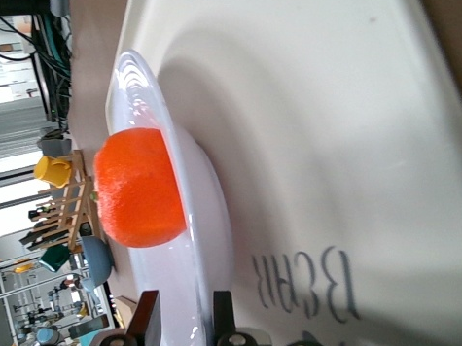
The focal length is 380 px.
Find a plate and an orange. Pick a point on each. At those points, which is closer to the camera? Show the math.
Plate: pixel (199, 230), depth ≈ 16.4 cm
Orange: pixel (138, 187), depth ≈ 19.8 cm
Depths: 16.4 < 19.8
Answer: plate
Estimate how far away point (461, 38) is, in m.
0.09
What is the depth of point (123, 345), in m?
0.12
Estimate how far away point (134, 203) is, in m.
0.20
